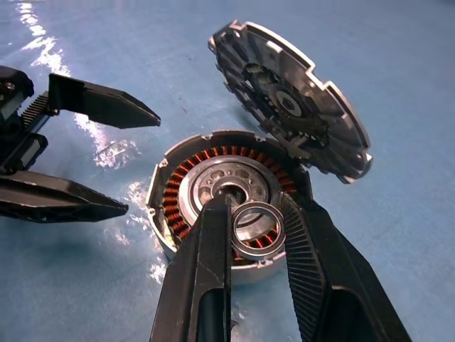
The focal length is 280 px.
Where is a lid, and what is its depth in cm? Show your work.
Pixel: (306, 112)
Opposite edges: (223, 27), (362, 175)
Size in pixels = sqrt((362 - 223)^2 + (175 - 27)^2) = 203 px
Actual size ≈ 8.6 cm
Depth = focal length * actual size / size in pixels = 280 * 8.6 / 203 = 11.9 cm
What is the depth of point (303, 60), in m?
0.095
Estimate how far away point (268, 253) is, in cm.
10.2
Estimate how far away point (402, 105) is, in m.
0.264
